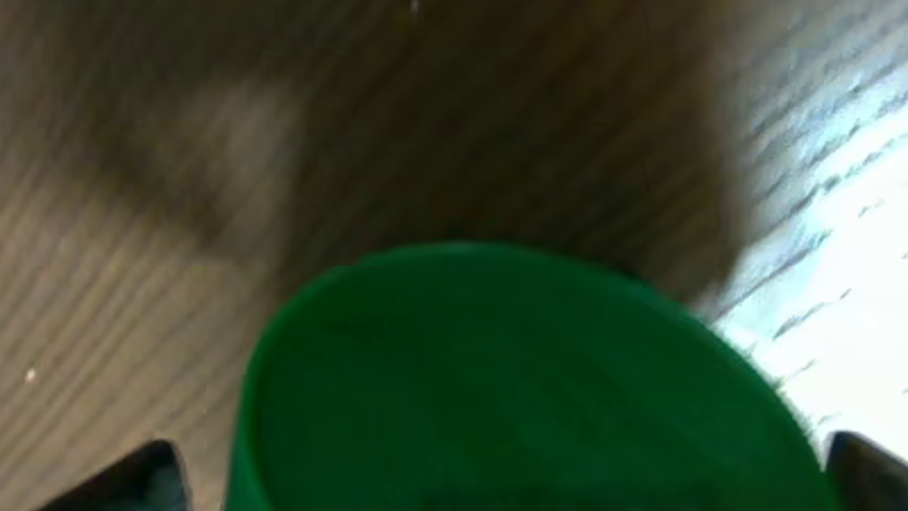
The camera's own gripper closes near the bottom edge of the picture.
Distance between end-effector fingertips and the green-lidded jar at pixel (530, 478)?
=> 1.4 centimetres
